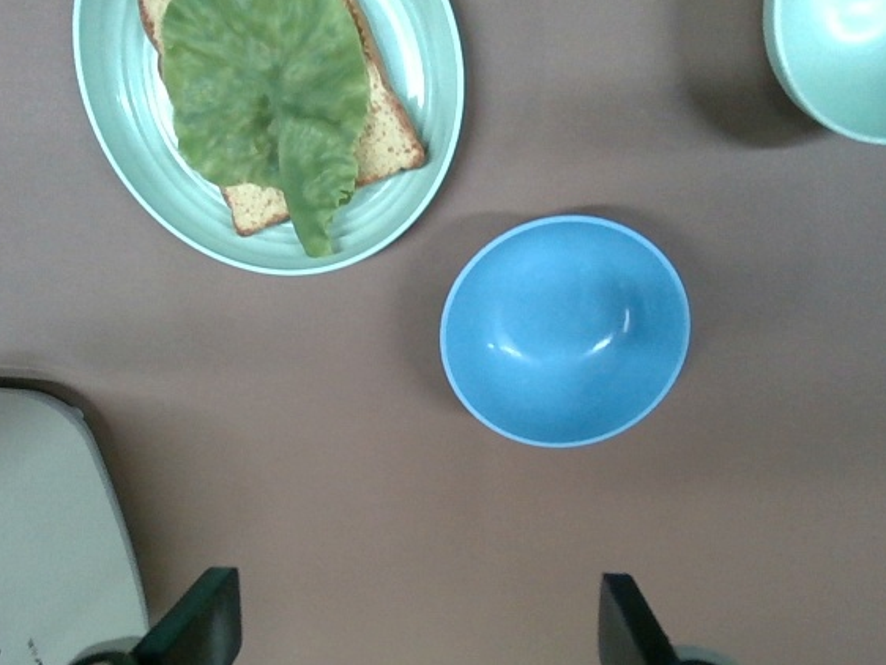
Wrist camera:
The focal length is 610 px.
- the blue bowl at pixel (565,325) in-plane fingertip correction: right 3 inches / up 3 inches
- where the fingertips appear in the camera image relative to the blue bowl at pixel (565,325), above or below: below
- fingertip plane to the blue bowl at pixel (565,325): 9 inches
